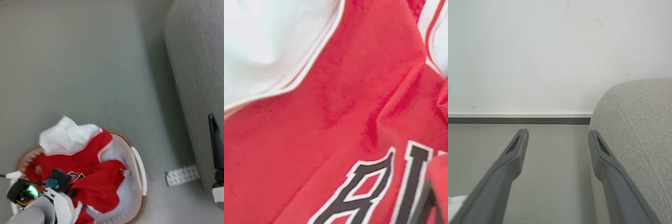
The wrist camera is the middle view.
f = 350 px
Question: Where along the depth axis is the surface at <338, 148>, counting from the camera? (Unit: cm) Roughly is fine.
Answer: From the lens, the surface at <338, 148> is about 18 cm away.

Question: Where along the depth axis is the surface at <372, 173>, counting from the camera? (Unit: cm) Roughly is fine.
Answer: From the lens, the surface at <372, 173> is about 17 cm away.

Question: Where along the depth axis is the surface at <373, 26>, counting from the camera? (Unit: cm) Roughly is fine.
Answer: From the lens, the surface at <373, 26> is about 16 cm away.

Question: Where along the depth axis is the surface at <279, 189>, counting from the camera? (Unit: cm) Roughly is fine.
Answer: From the lens, the surface at <279, 189> is about 18 cm away.

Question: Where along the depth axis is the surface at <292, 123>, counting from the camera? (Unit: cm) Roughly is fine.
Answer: From the lens, the surface at <292, 123> is about 18 cm away.

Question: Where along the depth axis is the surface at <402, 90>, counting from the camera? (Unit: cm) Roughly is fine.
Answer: From the lens, the surface at <402, 90> is about 17 cm away.

